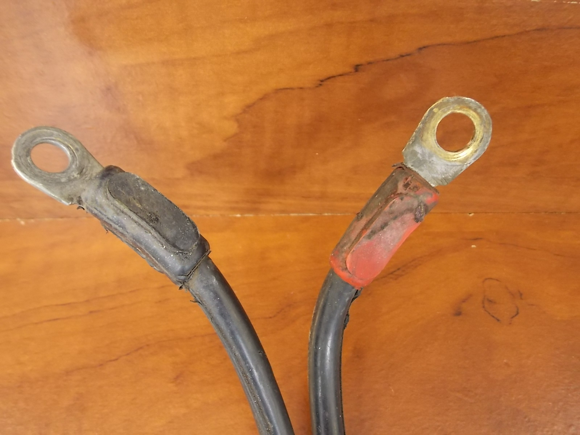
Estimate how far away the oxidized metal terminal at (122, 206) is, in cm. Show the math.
Opposite edges: (18, 136), (200, 262)
Real size ≈ 6.7 cm
Size in pixels = √((200 − 18)² + (262 − 136)²) = 221 px
Focal length ≈ 450 px
Depth = focal length × real size ÷ size in pixels = 450 × 6.7 ÷ 221 = 13.6 cm
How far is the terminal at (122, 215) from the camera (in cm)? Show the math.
Opposite edges: (18, 136), (200, 261)
Real size ≈ 6.7 cm
Size in pixels = √((200 − 18)² + (261 − 136)²) = 221 px
Depth = focal length × real size ÷ size in pixels = 450 × 6.7 ÷ 221 = 13.6 cm
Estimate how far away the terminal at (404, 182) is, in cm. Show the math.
Opposite edges: (479, 103), (334, 271)
Real size ≈ 6.2 cm
Size in pixels = √((479 − 334)² + (271 − 103)²) = 222 px
Depth = focal length × real size ÷ size in pixels = 450 × 6.2 ÷ 222 = 12.6 cm
